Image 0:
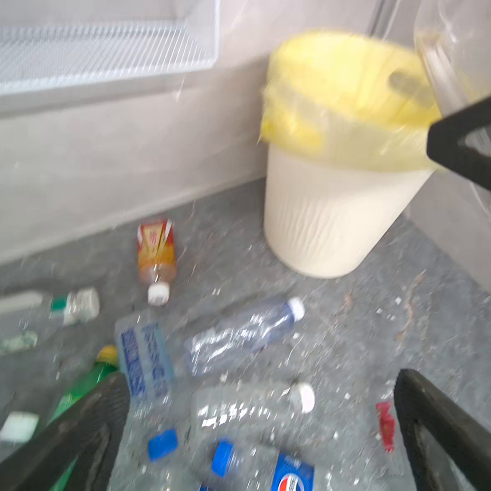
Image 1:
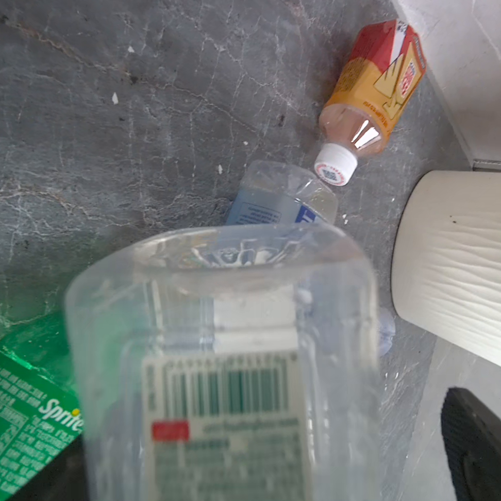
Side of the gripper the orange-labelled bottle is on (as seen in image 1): right
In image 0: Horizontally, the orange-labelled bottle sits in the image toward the left.
